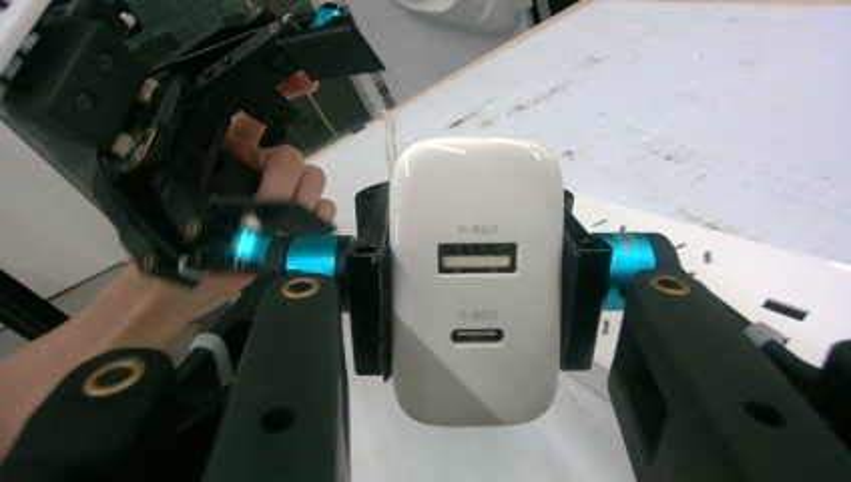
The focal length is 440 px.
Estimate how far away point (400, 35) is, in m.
1.83
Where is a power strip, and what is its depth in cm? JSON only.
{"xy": [787, 288], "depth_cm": 16.4}
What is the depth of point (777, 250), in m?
0.18
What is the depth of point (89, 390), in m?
0.05
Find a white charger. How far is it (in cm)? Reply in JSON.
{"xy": [476, 191], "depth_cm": 8.7}
